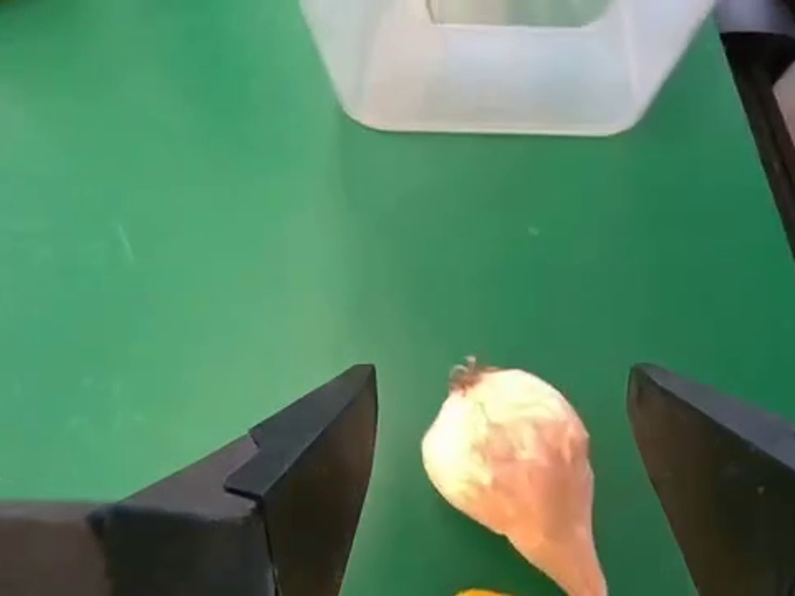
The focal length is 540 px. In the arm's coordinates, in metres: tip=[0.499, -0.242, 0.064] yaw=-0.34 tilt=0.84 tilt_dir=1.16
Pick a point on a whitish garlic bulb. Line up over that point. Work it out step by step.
Whitish garlic bulb: at (510, 469)
Spot straight below the gripper: (491, 420)
Offset right in the image ≈ 0.004 m
Offset up in the image ≈ -0.011 m
Image right, in the arm's axes = (cos(yaw), sin(yaw)) = (cos(-0.34), sin(-0.34)) = (0.943, -0.333)
Image up, in the arm's axes = (-sin(yaw), cos(yaw)) = (0.333, 0.943)
Move = offset right × image right + offset up × image up = 0.004 × (0.943, -0.333) + (-0.011) × (0.333, 0.943) = (0.000, -0.012) m
New position = tip + move = (0.499, -0.242) + (0.000, -0.012) = (0.499, -0.254) m
Distance to move = √(0.000² + (-0.012)²) = 0.012 m
Lined up already (within 0.02 m)? 0.012 < 0.02, so yes
